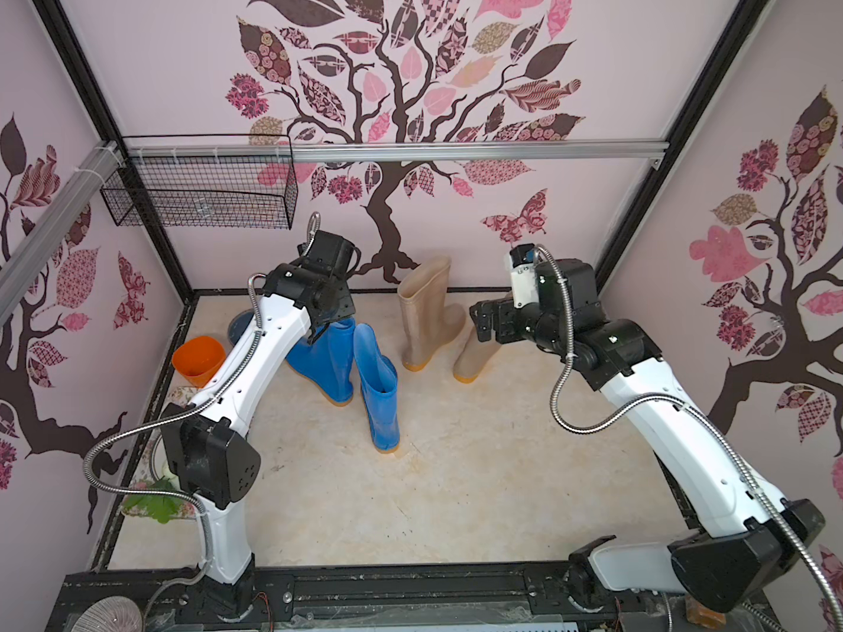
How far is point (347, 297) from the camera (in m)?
0.756
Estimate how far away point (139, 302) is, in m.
1.034
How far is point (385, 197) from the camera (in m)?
1.063
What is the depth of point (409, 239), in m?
1.170
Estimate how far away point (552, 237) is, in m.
1.170
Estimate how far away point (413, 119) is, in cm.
91.4
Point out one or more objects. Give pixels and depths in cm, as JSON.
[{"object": "black wire basket", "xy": [171, 180], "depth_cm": 96.6}]
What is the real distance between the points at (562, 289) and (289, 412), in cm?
67.1
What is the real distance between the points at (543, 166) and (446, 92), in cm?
30.3
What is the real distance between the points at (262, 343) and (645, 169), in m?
0.995
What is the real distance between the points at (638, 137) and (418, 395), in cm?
76.0
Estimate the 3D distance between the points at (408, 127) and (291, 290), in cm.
55.8
